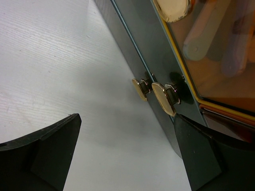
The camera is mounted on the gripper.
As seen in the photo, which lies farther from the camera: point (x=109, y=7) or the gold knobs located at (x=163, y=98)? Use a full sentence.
Of the pair point (x=109, y=7) and the gold knobs located at (x=163, y=98), the one farther out is point (x=109, y=7).

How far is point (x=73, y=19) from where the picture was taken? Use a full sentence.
The distance between the lens and point (x=73, y=19) is 0.240 m.

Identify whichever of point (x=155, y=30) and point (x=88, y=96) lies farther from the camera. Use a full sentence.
Measured from the camera, the farther of point (x=155, y=30) and point (x=88, y=96) is point (x=88, y=96).

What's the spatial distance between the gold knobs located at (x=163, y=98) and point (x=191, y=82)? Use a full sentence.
The distance separating the gold knobs located at (x=163, y=98) and point (x=191, y=82) is roughly 0.044 m.

